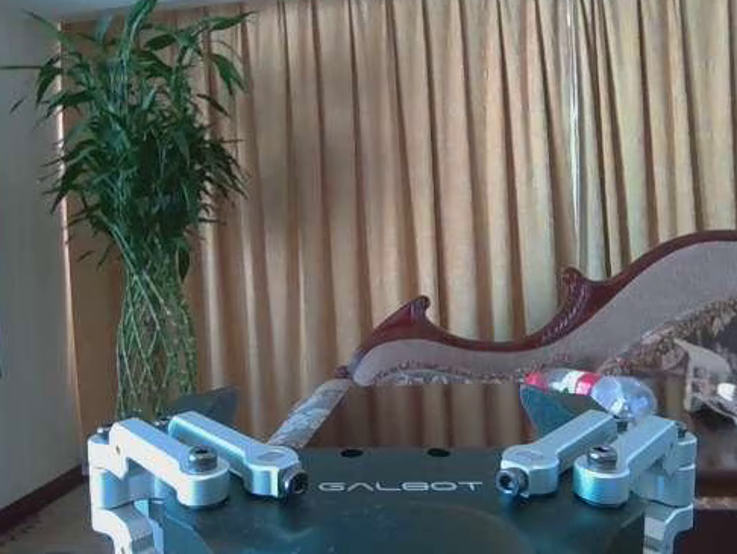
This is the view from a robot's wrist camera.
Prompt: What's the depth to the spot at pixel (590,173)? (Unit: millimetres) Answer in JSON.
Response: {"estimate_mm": 2694}

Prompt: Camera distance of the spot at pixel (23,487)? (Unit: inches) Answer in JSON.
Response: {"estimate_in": 103}

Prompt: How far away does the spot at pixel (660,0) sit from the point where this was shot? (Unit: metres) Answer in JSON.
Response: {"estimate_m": 2.67}

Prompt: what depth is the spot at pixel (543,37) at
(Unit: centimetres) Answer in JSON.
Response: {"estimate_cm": 270}

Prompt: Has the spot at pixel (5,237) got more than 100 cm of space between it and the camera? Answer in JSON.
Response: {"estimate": true}

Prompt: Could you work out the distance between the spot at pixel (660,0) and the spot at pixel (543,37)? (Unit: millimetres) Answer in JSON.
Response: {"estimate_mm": 544}

